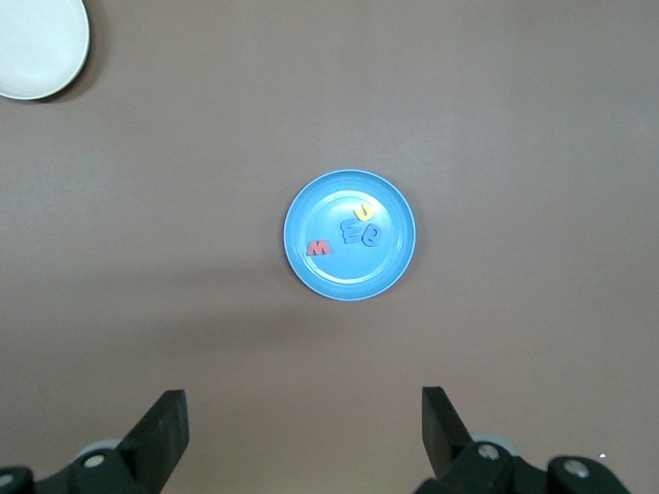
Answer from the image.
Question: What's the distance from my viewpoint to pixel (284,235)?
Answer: 59.4 centimetres

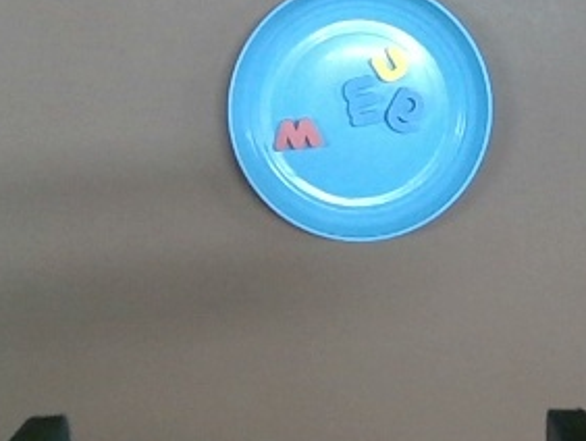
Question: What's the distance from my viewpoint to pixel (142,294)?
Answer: 65.3 centimetres

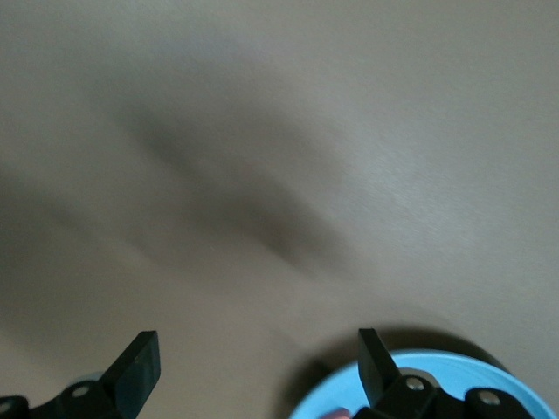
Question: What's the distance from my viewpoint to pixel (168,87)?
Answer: 21.6 centimetres

